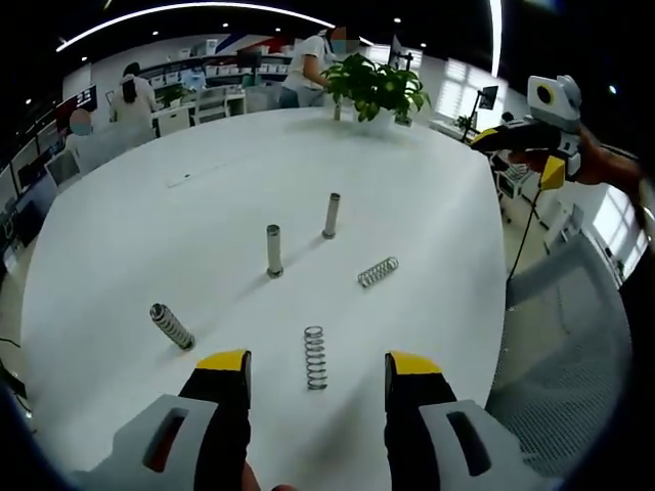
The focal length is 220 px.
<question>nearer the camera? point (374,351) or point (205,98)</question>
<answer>point (374,351)</answer>
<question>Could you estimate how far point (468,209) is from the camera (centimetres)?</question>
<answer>39.5 cm</answer>
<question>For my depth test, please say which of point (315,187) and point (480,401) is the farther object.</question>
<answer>point (315,187)</answer>
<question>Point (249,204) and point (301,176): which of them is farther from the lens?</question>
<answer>point (301,176)</answer>
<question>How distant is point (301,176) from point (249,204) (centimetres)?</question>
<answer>12.7 cm</answer>
